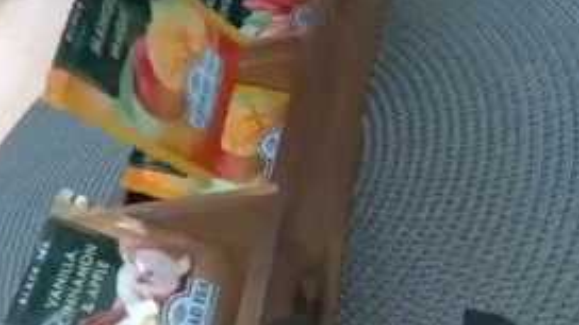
Prompt: Can you tell how far point (71, 207) is from the camera? A rough figure will do. Reply in plain English.
Response: The distance between the camera and point (71, 207) comes out to 10 inches.

Prompt: Please report the distance between the lens and point (365, 164). A rough figure will do. Reply in plain English.
Response: Point (365, 164) appears at a camera distance of 11 inches.

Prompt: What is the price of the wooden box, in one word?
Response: Unknown

Prompt: Depth check: which is nearer the camera, point (284, 94) or point (290, 260)? Reply in plain English.
Response: Of point (284, 94) and point (290, 260), the lower depth value goes to point (290, 260).

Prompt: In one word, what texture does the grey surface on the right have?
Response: Woven

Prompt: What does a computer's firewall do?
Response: It monitors network traffic and blocks connections that aren't allowed.

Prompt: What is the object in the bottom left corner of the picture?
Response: It is a vanilla, cinnamon and apple tea sachet.

Prompt: Estimate how far from the lens the tray near (262, 226) is. A rough figure will do. Reply in plain English.
Response: The camera is separated from the tray near (262, 226) by 9 inches.

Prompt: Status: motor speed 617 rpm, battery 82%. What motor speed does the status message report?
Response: 617 rpm

